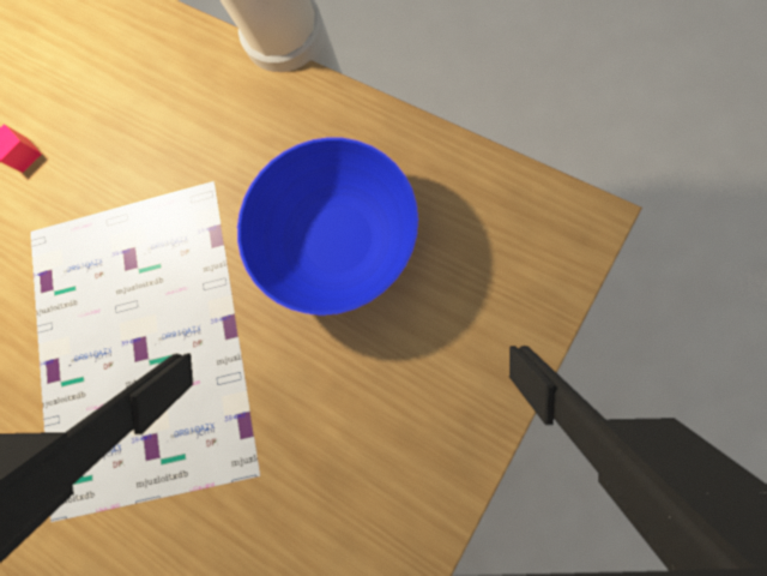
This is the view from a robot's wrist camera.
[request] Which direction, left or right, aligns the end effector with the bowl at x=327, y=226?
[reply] Left.
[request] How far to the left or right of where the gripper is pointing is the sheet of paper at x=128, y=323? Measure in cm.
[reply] Left 24.3 cm.
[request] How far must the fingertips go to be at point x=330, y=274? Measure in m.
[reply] 0.339 m.
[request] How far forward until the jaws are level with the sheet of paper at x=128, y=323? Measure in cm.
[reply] 35.4 cm.
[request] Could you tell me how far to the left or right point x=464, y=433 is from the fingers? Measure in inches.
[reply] Right 3.3 in.
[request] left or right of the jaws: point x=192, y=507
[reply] Left.
